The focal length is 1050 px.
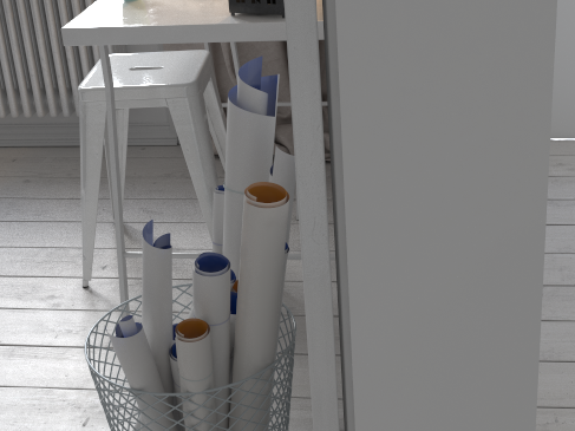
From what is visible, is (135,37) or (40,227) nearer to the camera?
(135,37)

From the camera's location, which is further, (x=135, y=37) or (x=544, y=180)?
(x=135, y=37)

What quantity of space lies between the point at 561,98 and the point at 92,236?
1636 mm

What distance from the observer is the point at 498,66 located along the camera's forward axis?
1.11m

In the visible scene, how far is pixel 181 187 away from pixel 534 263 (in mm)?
2242

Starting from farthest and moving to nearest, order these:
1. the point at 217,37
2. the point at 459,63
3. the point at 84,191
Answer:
the point at 84,191 → the point at 217,37 → the point at 459,63

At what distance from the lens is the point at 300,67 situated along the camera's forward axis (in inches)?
45.2

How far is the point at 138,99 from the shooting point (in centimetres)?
259

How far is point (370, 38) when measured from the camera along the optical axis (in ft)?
3.66

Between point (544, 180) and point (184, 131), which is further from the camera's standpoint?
point (184, 131)

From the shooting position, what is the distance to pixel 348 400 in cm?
134

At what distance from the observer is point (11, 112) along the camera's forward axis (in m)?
3.63

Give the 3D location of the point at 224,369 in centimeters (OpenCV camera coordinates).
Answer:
(-10, 26, 173)

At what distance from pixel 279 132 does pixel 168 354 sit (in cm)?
176

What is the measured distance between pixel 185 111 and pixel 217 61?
89 centimetres

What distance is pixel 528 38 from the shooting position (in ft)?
3.57

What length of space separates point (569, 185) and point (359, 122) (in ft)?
7.01

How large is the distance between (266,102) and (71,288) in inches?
46.9

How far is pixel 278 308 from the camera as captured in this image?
1.68 m

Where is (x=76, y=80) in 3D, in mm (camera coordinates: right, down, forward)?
(-712, -453, 3542)

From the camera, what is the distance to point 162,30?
2.10 meters

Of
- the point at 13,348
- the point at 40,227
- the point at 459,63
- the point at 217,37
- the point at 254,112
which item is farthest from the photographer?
the point at 40,227

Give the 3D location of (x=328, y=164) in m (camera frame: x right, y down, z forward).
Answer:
(0.13, -0.17, 3.43)
